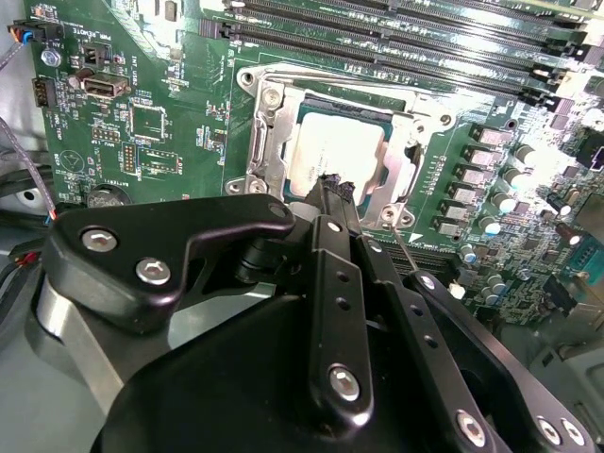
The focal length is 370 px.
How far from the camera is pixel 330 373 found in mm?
65

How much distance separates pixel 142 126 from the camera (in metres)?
0.18

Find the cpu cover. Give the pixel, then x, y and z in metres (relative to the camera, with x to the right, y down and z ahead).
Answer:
[403, 118], at (0.044, -0.046, 0.162)

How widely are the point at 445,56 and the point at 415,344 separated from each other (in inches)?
5.14

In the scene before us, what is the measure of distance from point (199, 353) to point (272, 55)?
0.445ft

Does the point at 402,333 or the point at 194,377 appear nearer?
the point at 194,377

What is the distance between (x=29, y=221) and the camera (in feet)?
0.74

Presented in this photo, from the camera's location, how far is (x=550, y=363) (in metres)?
0.20

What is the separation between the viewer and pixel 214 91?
171 millimetres

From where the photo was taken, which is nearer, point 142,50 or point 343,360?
point 343,360

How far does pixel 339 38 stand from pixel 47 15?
124 mm

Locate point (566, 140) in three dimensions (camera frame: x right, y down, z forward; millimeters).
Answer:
(128, -41, 178)

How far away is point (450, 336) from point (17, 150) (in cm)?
18.9

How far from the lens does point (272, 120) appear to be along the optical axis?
17.5 cm

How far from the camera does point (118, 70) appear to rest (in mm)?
167

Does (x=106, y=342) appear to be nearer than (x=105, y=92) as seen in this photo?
Yes

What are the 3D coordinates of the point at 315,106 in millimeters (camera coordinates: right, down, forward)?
(7, -53, 169)

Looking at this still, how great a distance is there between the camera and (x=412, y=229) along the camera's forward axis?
0.676 feet
